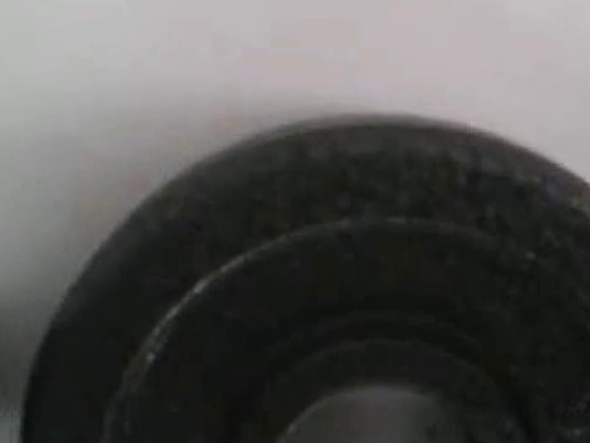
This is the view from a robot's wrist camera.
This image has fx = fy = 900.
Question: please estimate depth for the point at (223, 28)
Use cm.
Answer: 11.3

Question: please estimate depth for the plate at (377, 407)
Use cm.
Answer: 12.6

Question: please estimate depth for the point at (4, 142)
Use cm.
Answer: 11.7

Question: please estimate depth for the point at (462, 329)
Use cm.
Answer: 11.1

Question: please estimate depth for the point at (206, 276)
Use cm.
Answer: 10.9

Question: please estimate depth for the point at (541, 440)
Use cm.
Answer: 11.5

